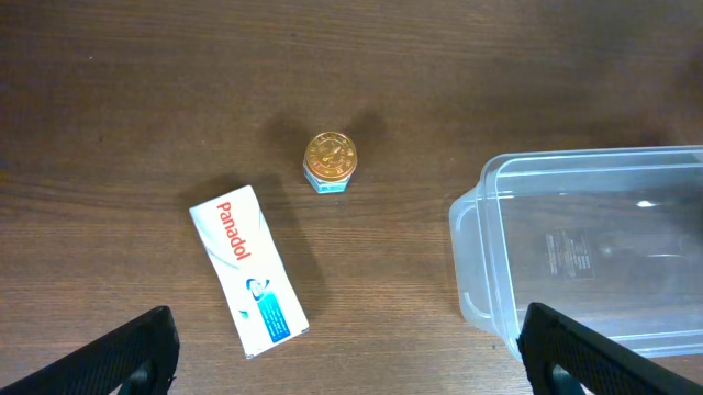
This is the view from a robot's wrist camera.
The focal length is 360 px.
- gripper needs to line up with the small gold-lidded jar — move left or right?
- left
- For lining up with the box at (227, 217), which lateral direction is correct for the gripper?
- left
- If the camera-carrying gripper advances 4 inches, do the fingertips travel past the point even with the box at (227, 217)? True or false?
- false
- On the screen, to get to the small gold-lidded jar, which vertical direction does the box at (227, 217) need to take?
- up
